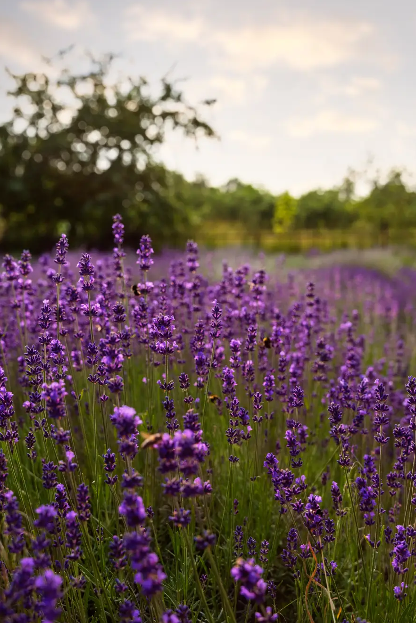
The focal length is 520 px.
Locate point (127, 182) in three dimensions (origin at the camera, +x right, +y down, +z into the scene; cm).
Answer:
(-260, -417, 1689)

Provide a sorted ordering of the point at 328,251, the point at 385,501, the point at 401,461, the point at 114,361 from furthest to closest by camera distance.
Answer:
the point at 328,251
the point at 385,501
the point at 401,461
the point at 114,361

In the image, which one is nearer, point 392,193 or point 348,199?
point 392,193

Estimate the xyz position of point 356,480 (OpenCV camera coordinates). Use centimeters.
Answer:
(63, 72, 221)

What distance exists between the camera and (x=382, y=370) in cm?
593

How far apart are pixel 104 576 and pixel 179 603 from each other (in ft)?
1.28

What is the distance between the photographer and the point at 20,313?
376 centimetres

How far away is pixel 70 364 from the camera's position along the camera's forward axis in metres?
2.69

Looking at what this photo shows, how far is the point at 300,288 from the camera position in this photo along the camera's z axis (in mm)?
9117

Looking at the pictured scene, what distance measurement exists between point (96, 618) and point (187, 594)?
1.23ft

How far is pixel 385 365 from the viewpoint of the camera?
5.86 metres

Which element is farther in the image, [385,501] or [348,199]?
[348,199]

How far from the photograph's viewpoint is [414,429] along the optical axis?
1.94 meters

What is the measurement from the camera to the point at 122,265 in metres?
3.43

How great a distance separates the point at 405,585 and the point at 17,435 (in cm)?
184

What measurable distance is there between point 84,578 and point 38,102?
1732cm

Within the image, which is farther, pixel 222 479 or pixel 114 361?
pixel 222 479

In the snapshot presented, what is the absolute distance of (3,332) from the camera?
3591 millimetres

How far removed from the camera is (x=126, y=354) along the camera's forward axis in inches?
117

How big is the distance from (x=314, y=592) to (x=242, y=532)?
1.21ft

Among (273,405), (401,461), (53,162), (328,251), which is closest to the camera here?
(401,461)

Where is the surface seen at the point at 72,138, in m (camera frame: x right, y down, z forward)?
(-4.35, -5.56, 16.75)

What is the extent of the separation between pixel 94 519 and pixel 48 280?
2.31 meters
